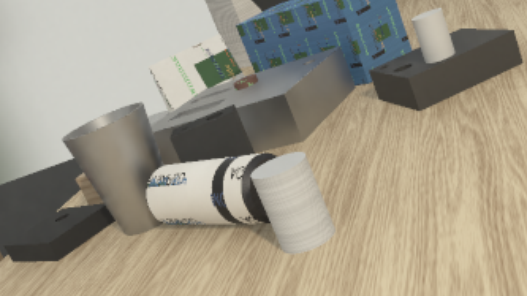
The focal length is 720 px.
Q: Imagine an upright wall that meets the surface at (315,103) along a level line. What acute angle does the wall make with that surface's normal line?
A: 90 degrees
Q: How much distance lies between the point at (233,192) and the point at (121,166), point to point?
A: 14.4cm
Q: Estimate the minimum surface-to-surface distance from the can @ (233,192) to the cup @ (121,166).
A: 1.6cm
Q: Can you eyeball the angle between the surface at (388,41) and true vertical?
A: 0 degrees
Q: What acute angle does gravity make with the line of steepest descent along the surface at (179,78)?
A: 24 degrees
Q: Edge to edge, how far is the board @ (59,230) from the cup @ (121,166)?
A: 3.6cm
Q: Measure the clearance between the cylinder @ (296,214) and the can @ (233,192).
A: 3.0cm
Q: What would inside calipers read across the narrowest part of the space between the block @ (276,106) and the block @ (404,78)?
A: 5.6cm
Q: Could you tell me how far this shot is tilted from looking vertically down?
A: 76 degrees
